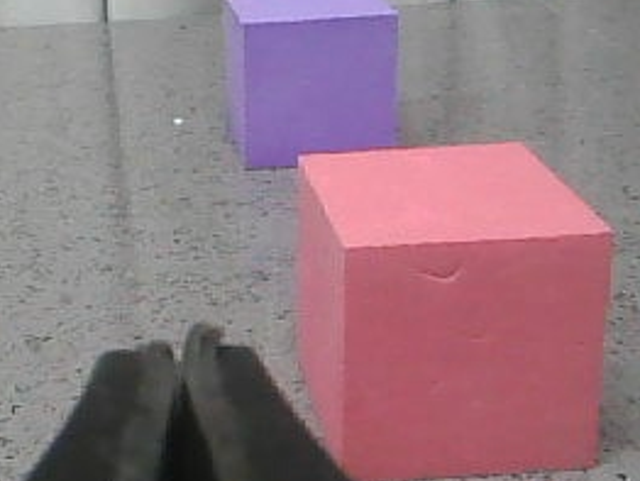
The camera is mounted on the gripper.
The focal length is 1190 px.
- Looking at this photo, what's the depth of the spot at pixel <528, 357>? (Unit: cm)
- approximately 27.7 cm
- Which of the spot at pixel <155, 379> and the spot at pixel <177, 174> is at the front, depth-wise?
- the spot at pixel <155, 379>
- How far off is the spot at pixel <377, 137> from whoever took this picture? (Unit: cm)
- approximately 47.6 cm
